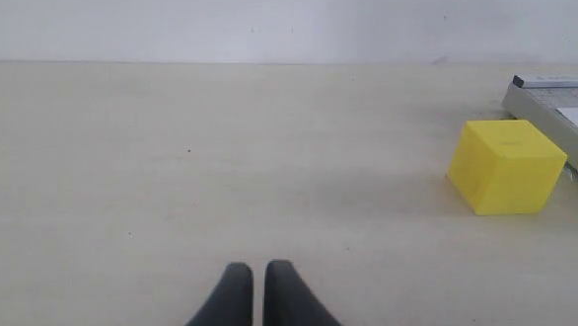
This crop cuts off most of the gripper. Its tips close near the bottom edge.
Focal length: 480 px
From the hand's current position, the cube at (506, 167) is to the right.
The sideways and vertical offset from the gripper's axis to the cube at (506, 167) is 7.7 inches right and 2.1 inches down.
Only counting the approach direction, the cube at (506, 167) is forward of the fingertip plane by 10.7 inches.
